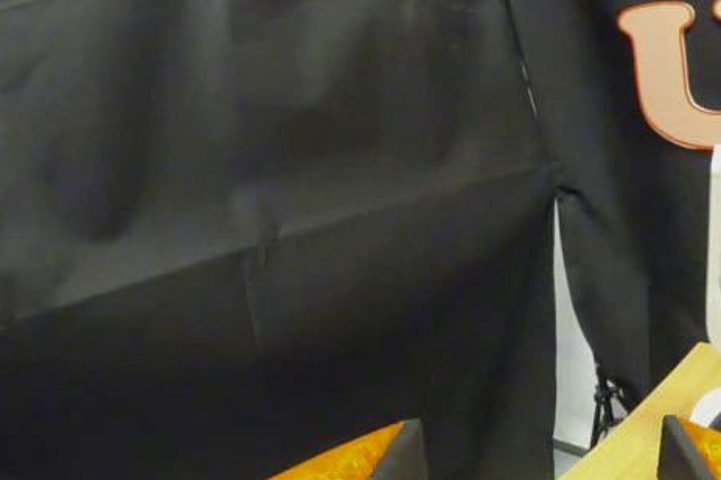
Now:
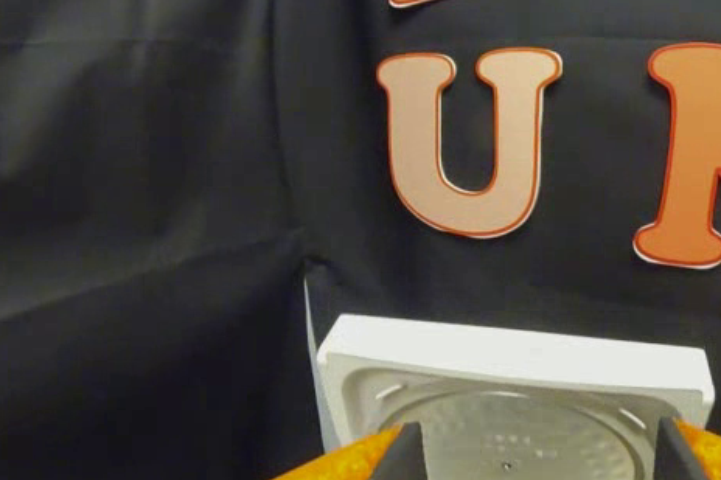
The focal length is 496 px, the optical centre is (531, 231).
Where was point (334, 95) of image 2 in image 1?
[570, 48]
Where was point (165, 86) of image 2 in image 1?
[431, 35]
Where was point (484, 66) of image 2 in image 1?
[719, 8]
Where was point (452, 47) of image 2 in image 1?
out of view
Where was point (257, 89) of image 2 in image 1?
[504, 43]
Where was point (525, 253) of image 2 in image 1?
out of view
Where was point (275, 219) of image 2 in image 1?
[533, 155]
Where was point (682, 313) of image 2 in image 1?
out of view
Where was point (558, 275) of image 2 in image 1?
out of view
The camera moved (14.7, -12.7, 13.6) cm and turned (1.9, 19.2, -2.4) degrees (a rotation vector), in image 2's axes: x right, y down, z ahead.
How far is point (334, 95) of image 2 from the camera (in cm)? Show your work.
Match in image 1: (570, 48)
Lens distortion: too large to triangulate
Depth by eye ~ 82.6 cm
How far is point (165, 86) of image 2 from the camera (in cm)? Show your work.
Match in image 1: (431, 35)
Lens distortion: too large to triangulate
Depth by eye ~ 58.7 cm
